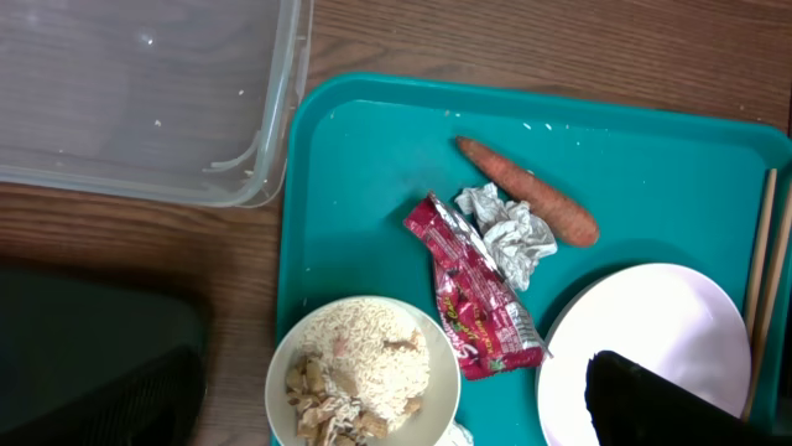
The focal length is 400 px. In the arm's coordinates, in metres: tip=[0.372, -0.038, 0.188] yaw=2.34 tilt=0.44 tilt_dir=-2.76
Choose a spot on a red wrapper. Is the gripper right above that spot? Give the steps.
Red wrapper: pixel (488, 322)
Spot straight below the gripper: (347, 258)
Gap right in the image: about 0.093 m
Gap up in the image: about -0.041 m
Image right, in the arm's axes = (cos(yaw), sin(yaw)) = (cos(2.34), sin(2.34)) = (-0.696, 0.718)
Image up, in the arm's axes = (-sin(yaw), cos(yaw)) = (-0.718, -0.696)
Move = gap right * image right + gap up * image up = 0.093 * (-0.696, 0.718) + (-0.041) * (-0.718, -0.696) = (-0.035, 0.095) m
Goal = tip + move = (0.372, -0.038) + (-0.035, 0.095) = (0.337, 0.057) m
Length of the move = sqrt((-0.035)^2 + 0.095^2) = 0.101 m
Lined up (within 0.02 m)? 0.101 >= 0.02, so no
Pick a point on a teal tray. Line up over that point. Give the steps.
Teal tray: pixel (661, 169)
Spot straight below the gripper: (347, 258)
Gap right in the image: about 0.252 m
Gap up in the image: about 0.071 m
Image right, in the arm's axes = (cos(yaw), sin(yaw)) = (cos(2.34), sin(2.34)) = (-0.696, 0.718)
Image up, in the arm's axes = (-sin(yaw), cos(yaw)) = (-0.718, -0.696)
Move = gap right * image right + gap up * image up = 0.252 * (-0.696, 0.718) + 0.071 * (-0.718, -0.696) = (-0.226, 0.132) m
Goal = tip + move = (0.372, -0.038) + (-0.226, 0.132) = (0.146, 0.094) m
Length of the move = sqrt((-0.226)^2 + 0.132^2) = 0.262 m
Already lined up (within 0.02 m)? 0.262 >= 0.02, so no
